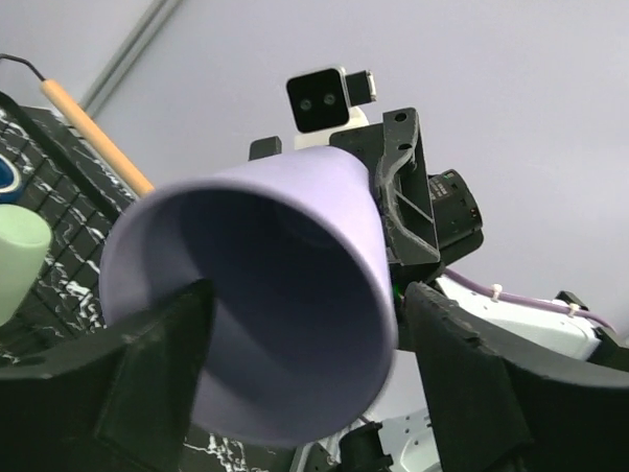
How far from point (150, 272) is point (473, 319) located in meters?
0.098

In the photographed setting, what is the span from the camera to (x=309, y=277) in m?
0.199

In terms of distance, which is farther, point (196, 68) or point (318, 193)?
point (196, 68)

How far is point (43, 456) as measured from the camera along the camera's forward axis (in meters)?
0.060

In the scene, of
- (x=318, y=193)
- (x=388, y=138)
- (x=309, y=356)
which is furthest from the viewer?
(x=388, y=138)

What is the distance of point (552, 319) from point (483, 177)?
383 mm

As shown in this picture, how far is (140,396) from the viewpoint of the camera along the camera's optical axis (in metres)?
0.088

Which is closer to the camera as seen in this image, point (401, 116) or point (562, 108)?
point (401, 116)

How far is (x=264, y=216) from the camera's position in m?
0.208

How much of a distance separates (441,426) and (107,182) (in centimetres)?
76.3

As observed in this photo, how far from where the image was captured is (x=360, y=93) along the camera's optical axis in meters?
0.296

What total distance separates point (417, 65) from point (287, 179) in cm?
68.1

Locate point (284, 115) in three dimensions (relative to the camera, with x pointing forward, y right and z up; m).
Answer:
(0.765, -0.056, 0.226)

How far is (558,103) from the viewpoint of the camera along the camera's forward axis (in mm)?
676

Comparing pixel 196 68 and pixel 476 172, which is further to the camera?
pixel 196 68

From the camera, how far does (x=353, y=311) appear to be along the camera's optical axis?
159 millimetres

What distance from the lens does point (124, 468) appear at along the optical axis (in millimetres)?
82

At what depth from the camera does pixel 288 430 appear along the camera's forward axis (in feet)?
0.407

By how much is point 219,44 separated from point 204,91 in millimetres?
90

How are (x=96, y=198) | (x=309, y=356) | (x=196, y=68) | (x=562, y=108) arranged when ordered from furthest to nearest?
1. (x=196, y=68)
2. (x=562, y=108)
3. (x=96, y=198)
4. (x=309, y=356)

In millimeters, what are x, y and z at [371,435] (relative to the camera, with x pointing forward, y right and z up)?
(517, 73, -257)

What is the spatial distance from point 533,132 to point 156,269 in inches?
28.68

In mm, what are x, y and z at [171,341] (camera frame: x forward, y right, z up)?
(107, -38, -28)
